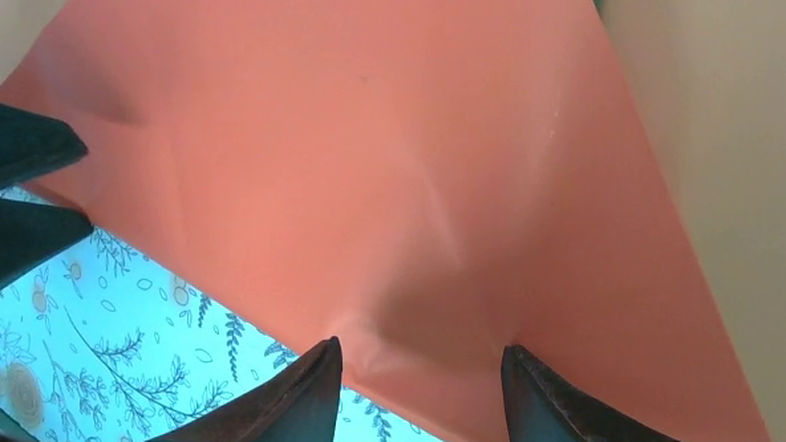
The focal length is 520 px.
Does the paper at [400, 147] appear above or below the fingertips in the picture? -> Above.
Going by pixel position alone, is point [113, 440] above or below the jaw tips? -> Below.
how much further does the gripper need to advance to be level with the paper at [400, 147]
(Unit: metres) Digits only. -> 0.050
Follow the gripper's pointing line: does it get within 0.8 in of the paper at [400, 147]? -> Nope.
